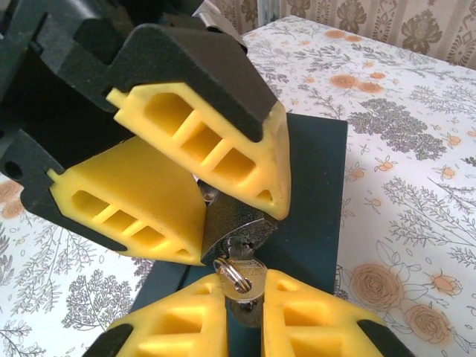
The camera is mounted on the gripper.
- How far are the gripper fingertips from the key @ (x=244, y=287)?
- 9 mm
